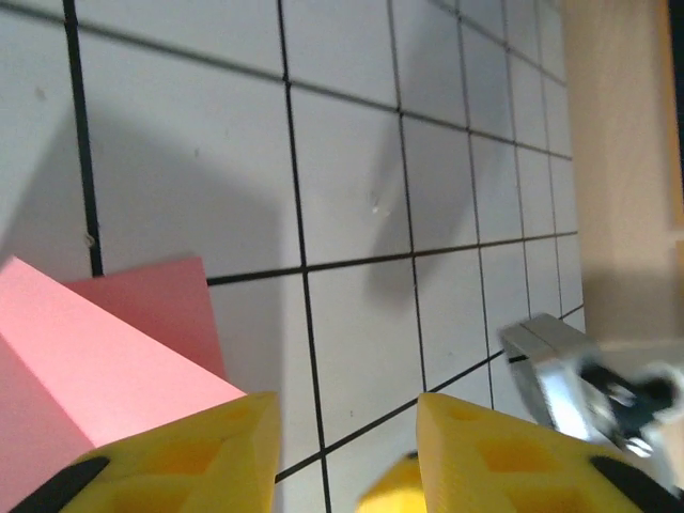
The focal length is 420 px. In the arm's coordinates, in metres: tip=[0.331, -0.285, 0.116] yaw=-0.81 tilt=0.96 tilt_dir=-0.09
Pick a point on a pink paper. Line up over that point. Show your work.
Pink paper: at (162, 299)
Spot straight below the gripper: (150, 365)
Gap right in the image ≈ 0.004 m
Gap up in the image ≈ 0.026 m
Image right, in the arm's axes = (cos(yaw), sin(yaw)) = (cos(-0.81), sin(-0.81)) = (0.689, -0.724)
Image up, in the arm's axes = (-sin(yaw), cos(yaw)) = (0.724, 0.689)
Move = gap right × image right + gap up × image up = 0.004 × (0.689, -0.724) + 0.026 × (0.724, 0.689) = (0.022, 0.015) m
Target = tip + move = (0.331, -0.285) + (0.022, 0.015) = (0.353, -0.270) m
Distance to move = √(0.022² + 0.015²) = 0.027 m
Lined up already (within 0.02 m)? 0.027 ≥ 0.02, so no
